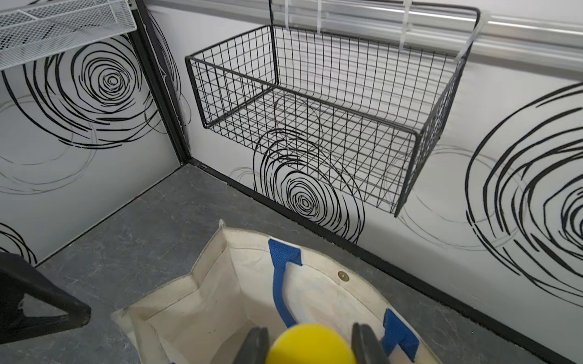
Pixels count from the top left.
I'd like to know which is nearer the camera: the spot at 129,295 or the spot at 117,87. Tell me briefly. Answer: The spot at 129,295 is closer.
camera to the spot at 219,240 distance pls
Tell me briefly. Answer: Depth: 0.337 m.
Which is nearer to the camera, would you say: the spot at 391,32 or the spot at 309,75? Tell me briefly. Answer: Pretty sure it's the spot at 391,32.
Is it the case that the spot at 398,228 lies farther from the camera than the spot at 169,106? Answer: No
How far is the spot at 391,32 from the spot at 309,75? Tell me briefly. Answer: Roughly 0.147 m in a straight line.
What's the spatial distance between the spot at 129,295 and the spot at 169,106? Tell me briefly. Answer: It comes to 0.456 m.
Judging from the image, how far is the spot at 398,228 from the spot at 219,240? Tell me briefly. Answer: Straight line: 0.347 m.
